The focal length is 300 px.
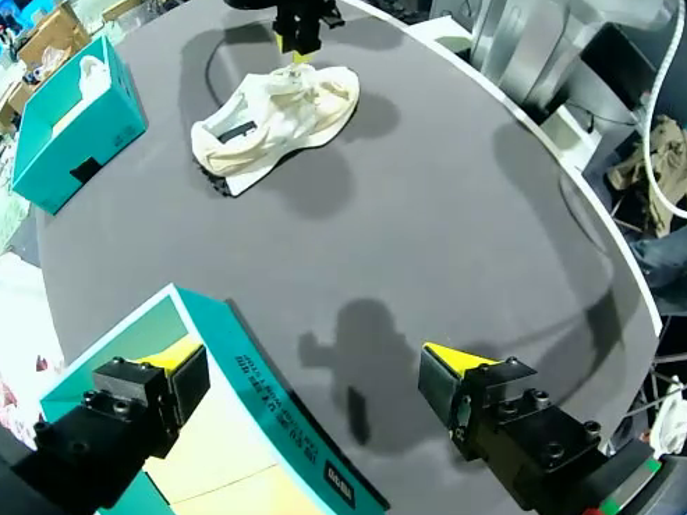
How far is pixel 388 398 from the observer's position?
1.117 feet

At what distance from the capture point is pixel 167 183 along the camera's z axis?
419 mm

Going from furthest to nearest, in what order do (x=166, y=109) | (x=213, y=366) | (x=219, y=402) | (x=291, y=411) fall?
1. (x=166, y=109)
2. (x=219, y=402)
3. (x=291, y=411)
4. (x=213, y=366)

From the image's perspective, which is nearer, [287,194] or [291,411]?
[291,411]

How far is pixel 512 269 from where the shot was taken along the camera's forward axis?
38.5cm

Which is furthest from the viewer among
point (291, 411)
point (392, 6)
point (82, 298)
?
point (392, 6)

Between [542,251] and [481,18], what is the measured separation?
0.759 m

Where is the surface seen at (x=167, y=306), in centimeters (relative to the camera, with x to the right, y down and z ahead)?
(-17.0, 5.1, 24.9)

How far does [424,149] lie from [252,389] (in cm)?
41.0

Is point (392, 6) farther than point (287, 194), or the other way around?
point (392, 6)

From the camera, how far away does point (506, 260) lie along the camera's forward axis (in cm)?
38.9

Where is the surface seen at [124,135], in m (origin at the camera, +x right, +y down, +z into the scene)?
(-0.424, -0.233, 0.420)

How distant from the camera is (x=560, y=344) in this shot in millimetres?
353

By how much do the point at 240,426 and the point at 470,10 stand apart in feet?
5.082

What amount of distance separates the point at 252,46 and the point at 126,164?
380 millimetres

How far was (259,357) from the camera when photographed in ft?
1.134

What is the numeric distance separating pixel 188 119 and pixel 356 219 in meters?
0.374

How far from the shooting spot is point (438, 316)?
14.51 inches

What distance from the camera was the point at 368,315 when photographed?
1.211 feet

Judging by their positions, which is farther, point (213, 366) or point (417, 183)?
point (417, 183)

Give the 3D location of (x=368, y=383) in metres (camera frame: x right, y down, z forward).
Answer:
(0.033, 0.158, 0.346)

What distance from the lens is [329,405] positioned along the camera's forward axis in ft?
1.108

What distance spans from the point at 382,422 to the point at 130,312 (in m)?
0.397
